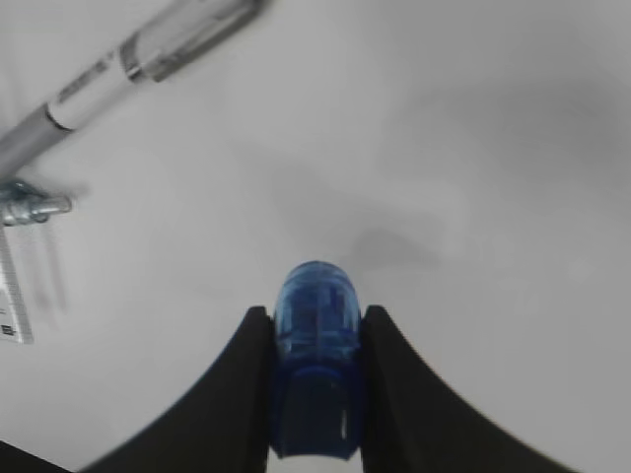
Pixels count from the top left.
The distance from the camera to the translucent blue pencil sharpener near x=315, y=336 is 0.094 m.
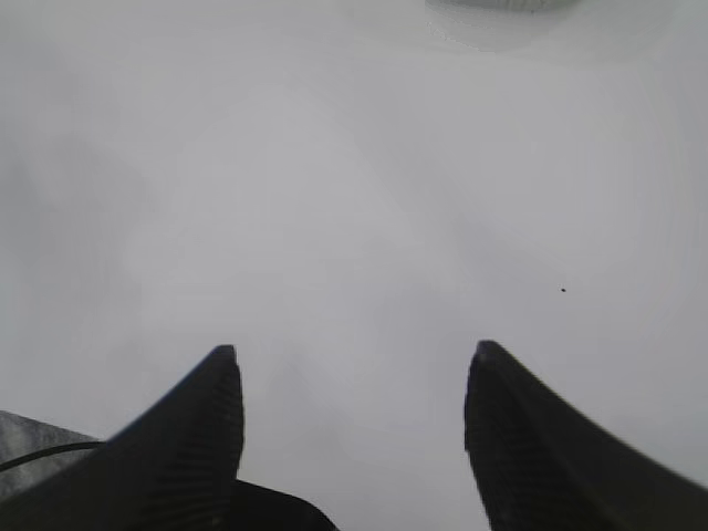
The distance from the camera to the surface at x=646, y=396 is 0.345 m.
